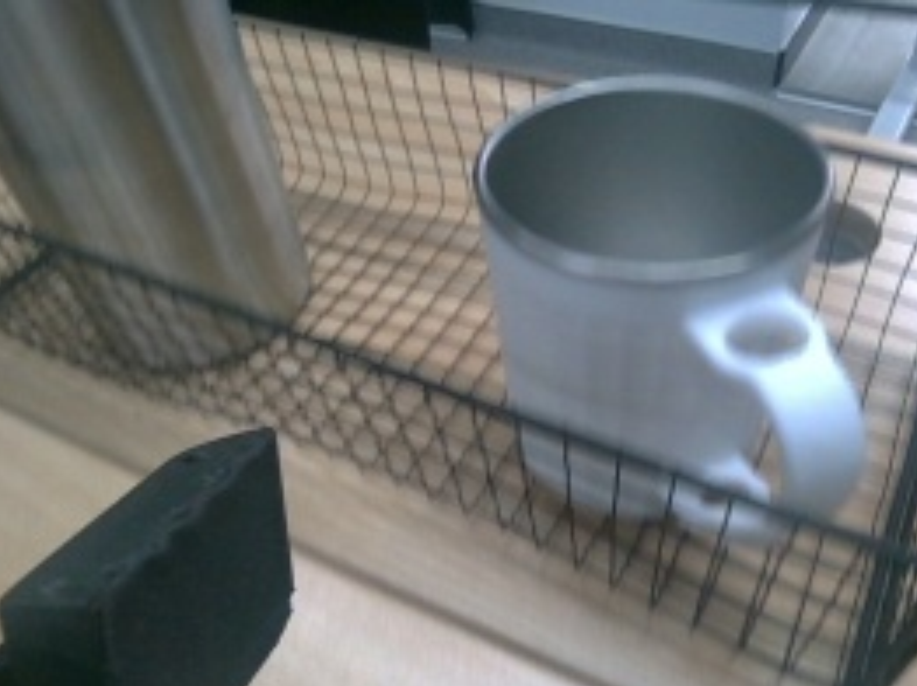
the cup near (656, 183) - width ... 74 millimeters
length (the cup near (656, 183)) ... 126 millimeters
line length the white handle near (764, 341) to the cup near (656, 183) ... 86 millimeters
